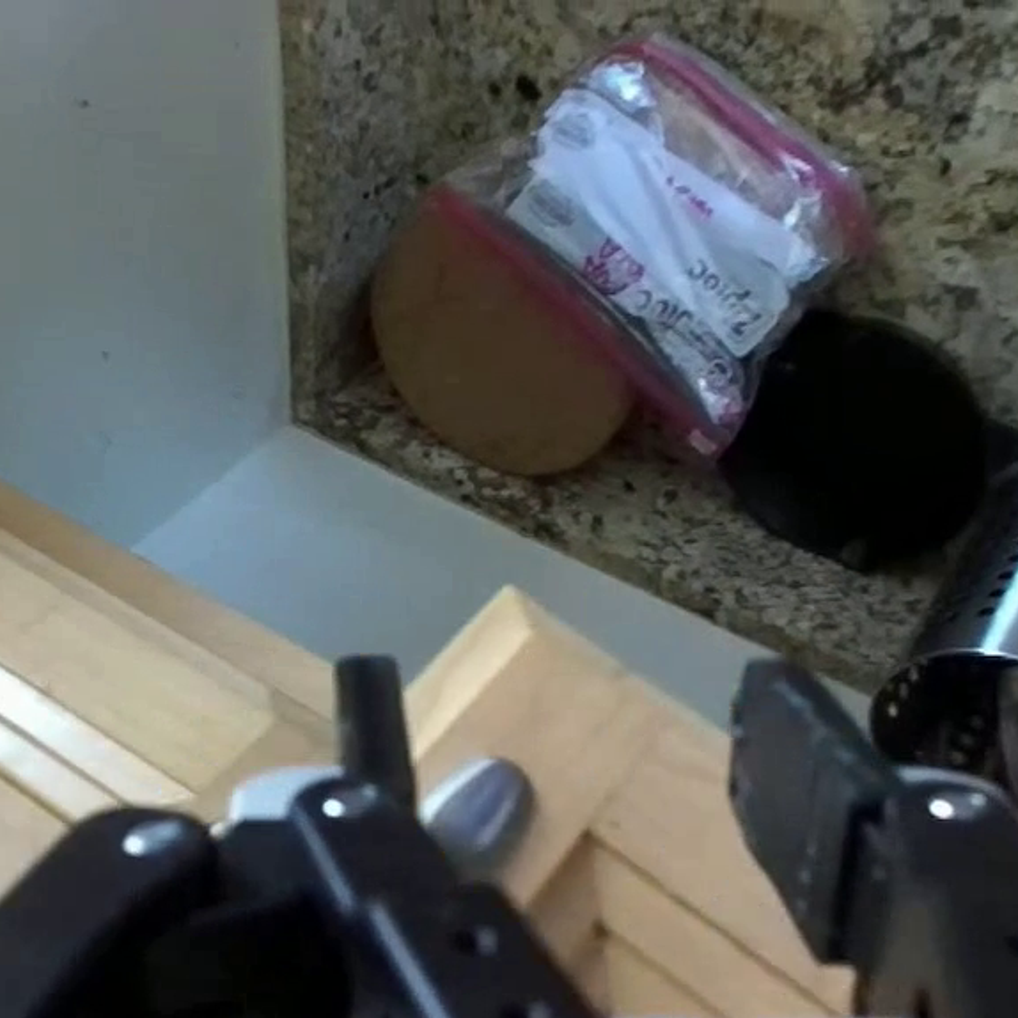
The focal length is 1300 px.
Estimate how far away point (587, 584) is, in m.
0.80
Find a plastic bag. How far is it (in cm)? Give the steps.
Location: (674, 210)
Endpoints: (555, 98), (786, 329)
Span in the image = sqrt((786 - 555)**2 + (329 - 98)**2) = 327 px
True span ~ 16.7 cm
Distance = focal length * true span / span in the image = 1300 * 16.7 / 327 = 66.4 cm
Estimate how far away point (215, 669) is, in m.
0.32
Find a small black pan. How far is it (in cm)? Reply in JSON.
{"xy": [864, 458], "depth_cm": 73.6}
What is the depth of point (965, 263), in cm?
66.4
